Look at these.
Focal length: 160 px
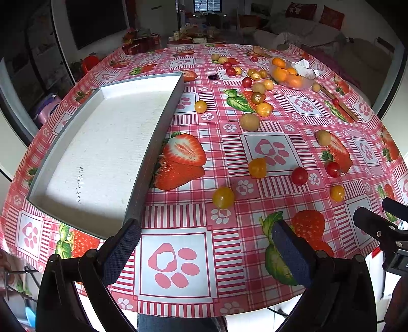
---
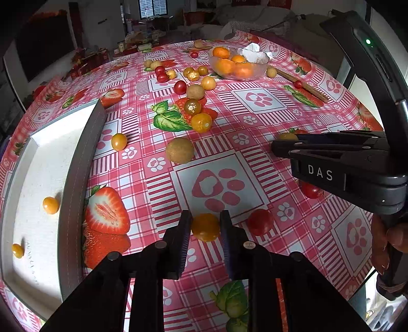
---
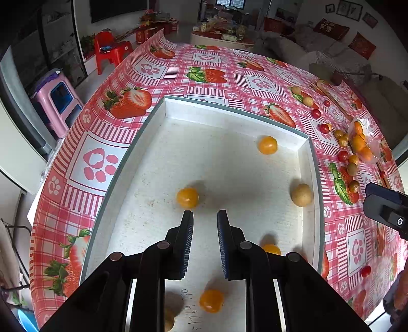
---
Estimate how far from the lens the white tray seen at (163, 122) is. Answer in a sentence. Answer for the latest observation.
From the look of it, the white tray seen at (163, 122) is 20.3 centimetres from the camera.
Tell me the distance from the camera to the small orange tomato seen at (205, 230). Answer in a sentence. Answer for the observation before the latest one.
The z-distance from the camera to the small orange tomato seen at (205, 230) is 10.9 centimetres.
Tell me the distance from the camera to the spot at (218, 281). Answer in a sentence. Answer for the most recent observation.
The estimated depth of the spot at (218, 281) from the camera is 12.0 centimetres.
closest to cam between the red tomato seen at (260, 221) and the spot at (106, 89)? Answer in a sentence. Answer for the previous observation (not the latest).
The red tomato seen at (260, 221) and the spot at (106, 89) differ in depth, and the closer of them is the red tomato seen at (260, 221).
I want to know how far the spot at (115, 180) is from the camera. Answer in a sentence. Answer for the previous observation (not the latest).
Measured from the camera, the spot at (115, 180) is 14.8 centimetres away.
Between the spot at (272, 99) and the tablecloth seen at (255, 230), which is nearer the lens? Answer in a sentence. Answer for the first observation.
From the camera's viewpoint, the closer of the tablecloth seen at (255, 230) and the spot at (272, 99) is the tablecloth seen at (255, 230).
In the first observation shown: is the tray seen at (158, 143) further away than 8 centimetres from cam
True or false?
true
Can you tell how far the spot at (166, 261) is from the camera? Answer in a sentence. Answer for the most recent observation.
The depth of the spot at (166, 261) is 7.0 centimetres.
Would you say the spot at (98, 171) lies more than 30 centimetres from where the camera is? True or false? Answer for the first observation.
false
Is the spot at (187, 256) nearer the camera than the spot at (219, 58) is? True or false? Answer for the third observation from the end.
true
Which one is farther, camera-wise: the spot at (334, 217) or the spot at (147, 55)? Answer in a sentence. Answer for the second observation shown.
Between the spot at (334, 217) and the spot at (147, 55), the object deeper in the scene is the spot at (147, 55).
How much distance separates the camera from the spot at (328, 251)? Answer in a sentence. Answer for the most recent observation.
From the lens, the spot at (328, 251) is about 14.4 centimetres away.
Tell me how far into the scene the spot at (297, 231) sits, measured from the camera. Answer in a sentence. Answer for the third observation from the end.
The distance between the lens and the spot at (297, 231) is 13.7 centimetres.
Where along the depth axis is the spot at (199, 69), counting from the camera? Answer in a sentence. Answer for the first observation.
In camera coordinates, the spot at (199, 69) has a depth of 34.4 centimetres.
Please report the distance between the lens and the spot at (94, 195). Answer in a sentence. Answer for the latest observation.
The spot at (94, 195) appears at a camera distance of 14.2 centimetres.
